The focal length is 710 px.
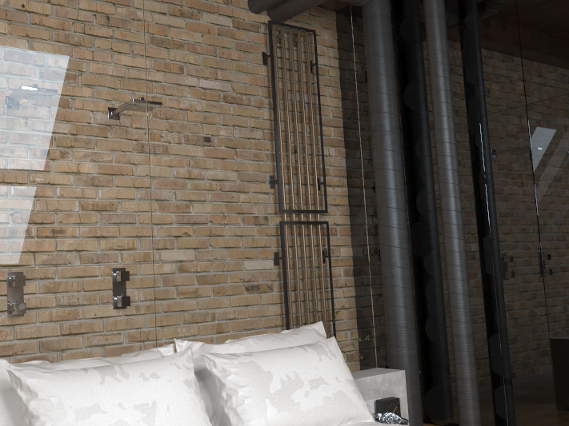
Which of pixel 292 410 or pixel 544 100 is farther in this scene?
pixel 544 100

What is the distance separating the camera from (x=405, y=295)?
191 inches

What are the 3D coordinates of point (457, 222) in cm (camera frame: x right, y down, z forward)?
(108, 6, 450)

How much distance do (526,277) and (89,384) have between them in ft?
9.44

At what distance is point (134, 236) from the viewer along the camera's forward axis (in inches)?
126

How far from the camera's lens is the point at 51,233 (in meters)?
2.97

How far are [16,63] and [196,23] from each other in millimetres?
971

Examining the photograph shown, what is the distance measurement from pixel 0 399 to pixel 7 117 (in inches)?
45.4

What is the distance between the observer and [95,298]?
306 cm

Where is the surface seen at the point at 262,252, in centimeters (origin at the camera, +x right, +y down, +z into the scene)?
(-11, 20, 366)

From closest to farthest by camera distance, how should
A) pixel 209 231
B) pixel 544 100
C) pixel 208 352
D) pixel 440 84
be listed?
pixel 208 352, pixel 209 231, pixel 544 100, pixel 440 84

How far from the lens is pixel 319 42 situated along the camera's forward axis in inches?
161

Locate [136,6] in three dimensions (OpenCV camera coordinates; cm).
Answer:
(-71, -99, 335)

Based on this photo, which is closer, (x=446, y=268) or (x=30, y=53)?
(x=30, y=53)

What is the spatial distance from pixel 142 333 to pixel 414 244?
8.00 ft

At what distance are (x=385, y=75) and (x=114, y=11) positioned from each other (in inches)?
89.3

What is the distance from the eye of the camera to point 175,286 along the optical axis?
3318 millimetres

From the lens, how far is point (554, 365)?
422cm

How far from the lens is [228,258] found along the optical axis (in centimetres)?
352

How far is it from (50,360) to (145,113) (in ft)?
3.92

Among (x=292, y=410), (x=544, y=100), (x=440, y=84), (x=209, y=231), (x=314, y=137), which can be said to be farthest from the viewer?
(x=440, y=84)

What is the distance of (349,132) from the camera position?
4155mm

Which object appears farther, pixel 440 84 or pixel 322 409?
pixel 440 84
